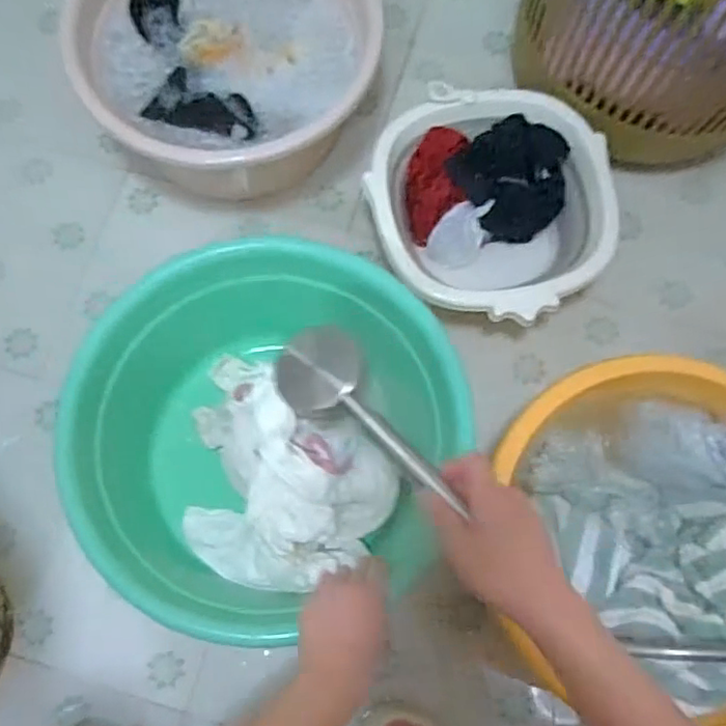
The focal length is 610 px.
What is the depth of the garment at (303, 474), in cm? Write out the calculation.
Opposite edges: (269, 361), (269, 591)
Physical span: about 24.1 cm
Apparent span = 591 - 361 = 230 px
Distance from the camera = focal length * physical span / apparent span = 610 * 24.1 / 230 = 63.9 cm
